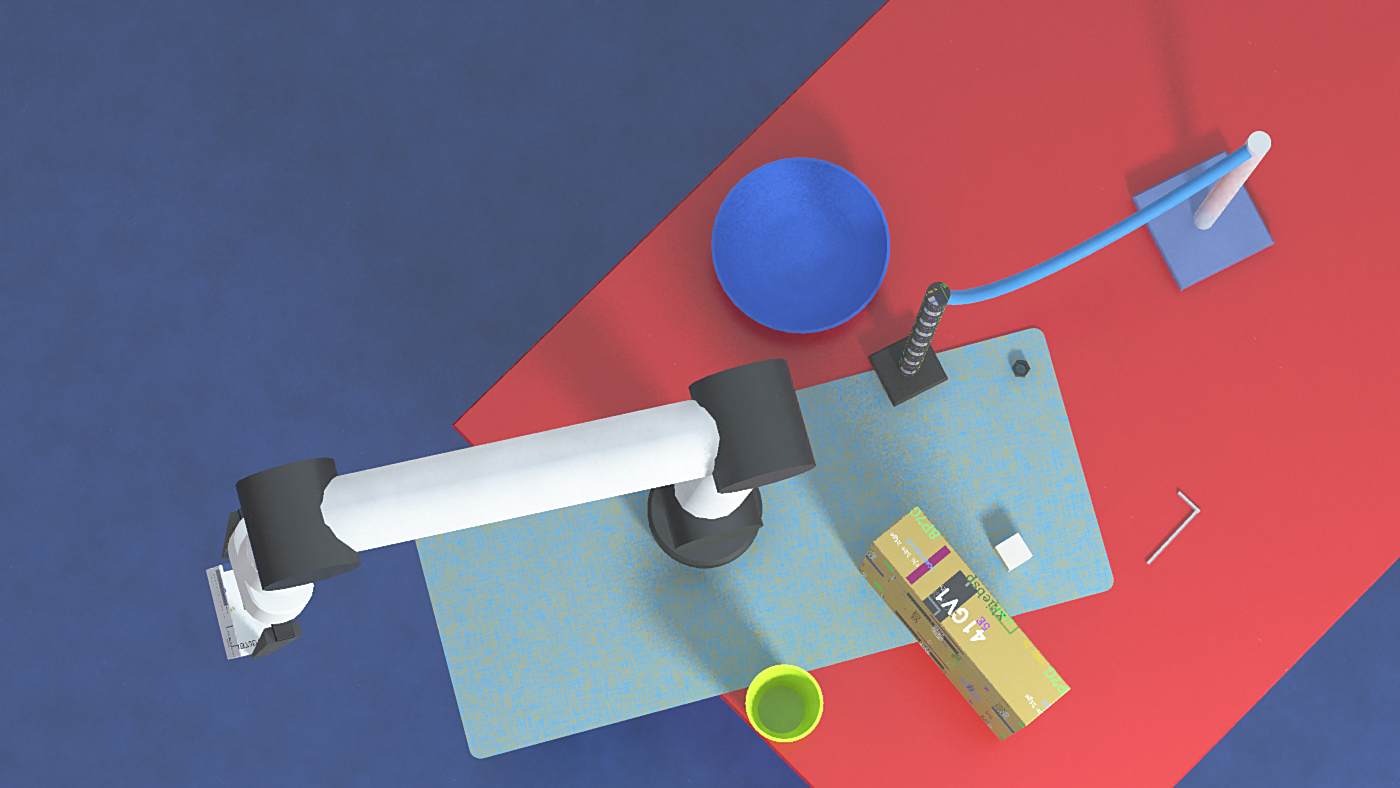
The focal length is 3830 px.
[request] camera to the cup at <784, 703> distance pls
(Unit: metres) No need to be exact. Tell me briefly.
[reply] I'd say 3.8 m.
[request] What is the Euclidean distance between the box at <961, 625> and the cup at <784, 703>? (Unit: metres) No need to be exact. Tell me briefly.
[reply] They're about 0.3 m apart.
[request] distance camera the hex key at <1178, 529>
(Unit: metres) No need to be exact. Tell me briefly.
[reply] About 3.8 m.
